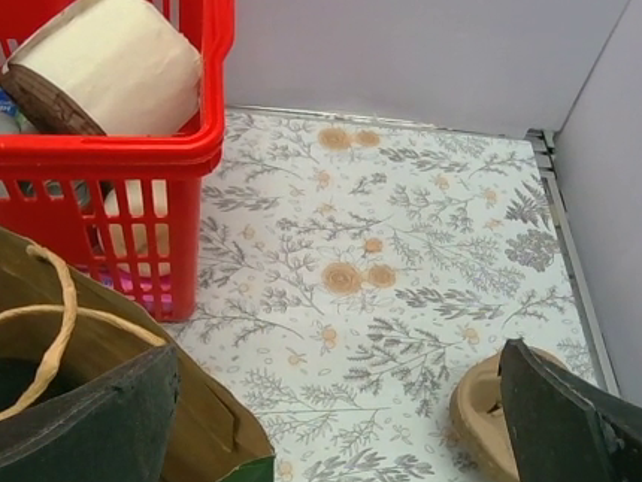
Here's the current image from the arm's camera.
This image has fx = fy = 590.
From the camera's viewpoint, the farther of the point at <409, 217> and the point at <359, 415> is the point at <409, 217>.
From the camera's viewpoint, the farther of the point at <482, 370> and the point at <397, 8> is the point at <397, 8>.
From the camera's viewpoint, the farther of the point at <420, 299> and the point at <88, 103> is the point at <420, 299>.
From the lens, the point at <462, 149> is about 73 cm away.
